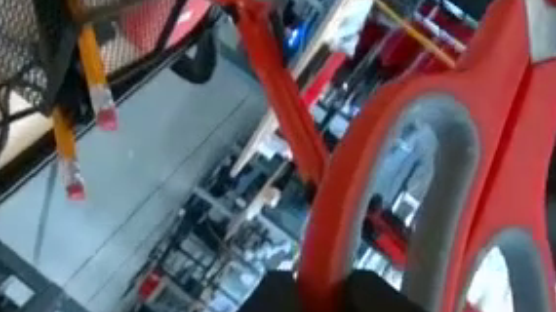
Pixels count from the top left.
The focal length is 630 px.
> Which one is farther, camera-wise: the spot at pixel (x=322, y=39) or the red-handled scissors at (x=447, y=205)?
spot at pixel (x=322, y=39)
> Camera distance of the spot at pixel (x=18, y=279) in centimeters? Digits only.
260.9
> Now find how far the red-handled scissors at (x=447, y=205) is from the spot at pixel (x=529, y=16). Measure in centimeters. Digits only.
5.6
